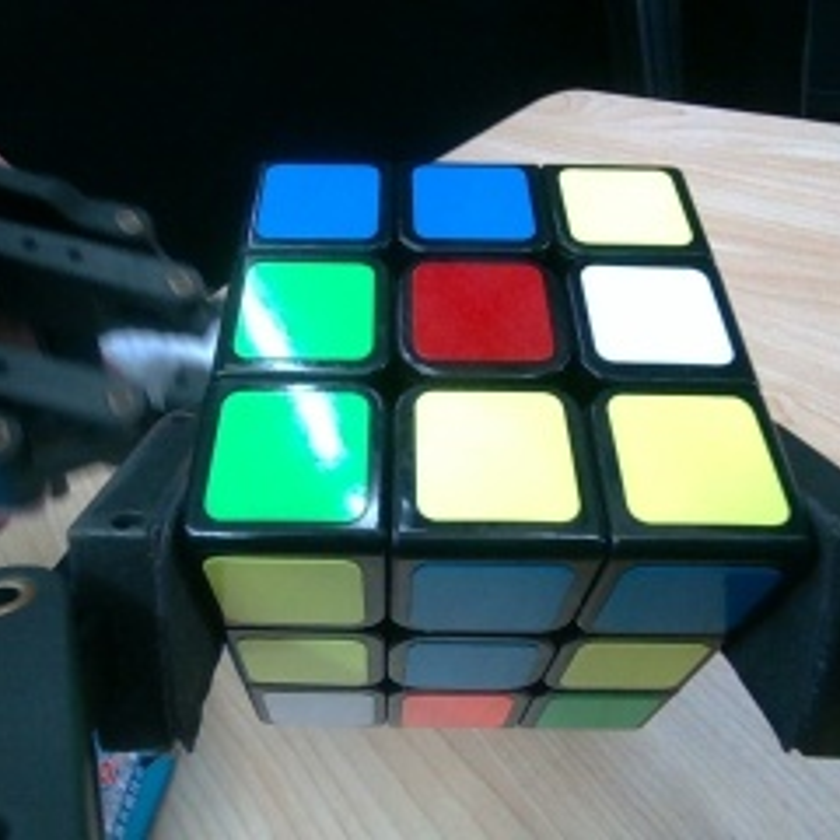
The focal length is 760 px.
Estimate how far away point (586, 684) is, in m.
0.09
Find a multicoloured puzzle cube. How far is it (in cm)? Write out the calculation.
Location: (495, 523)
Endpoints: (201, 442), (779, 449)
Apparent span = √((779 - 201)² + (449 - 442)²) = 578 px
True span ≈ 5.0 cm
Distance = focal length × true span / apparent span = 760 × 5.0 / 578 = 6.6 cm
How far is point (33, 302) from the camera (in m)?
0.17
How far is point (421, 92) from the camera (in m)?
0.92
